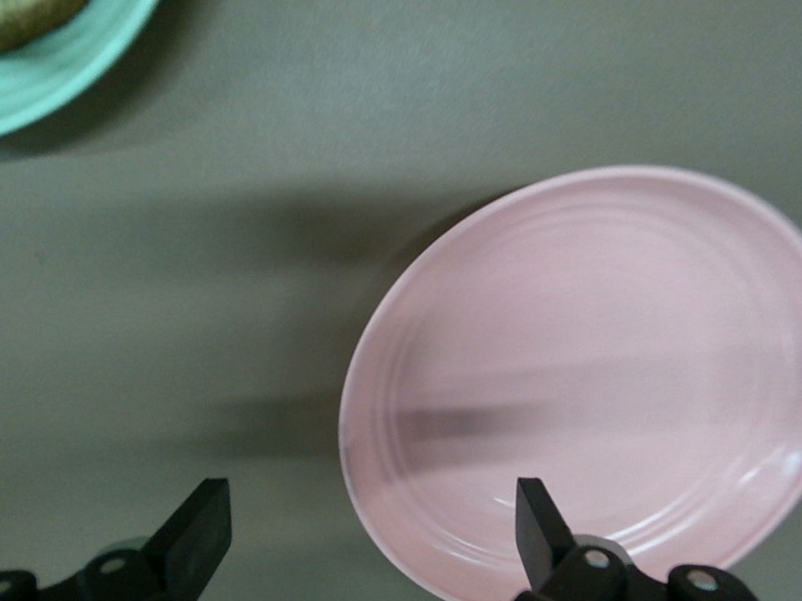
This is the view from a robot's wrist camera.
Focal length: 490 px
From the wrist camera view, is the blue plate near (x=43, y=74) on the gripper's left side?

yep

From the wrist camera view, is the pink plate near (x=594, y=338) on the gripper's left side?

nope

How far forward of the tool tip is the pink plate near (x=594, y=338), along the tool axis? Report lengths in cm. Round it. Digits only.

4

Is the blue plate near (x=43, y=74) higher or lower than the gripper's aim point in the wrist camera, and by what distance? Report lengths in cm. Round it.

13 up

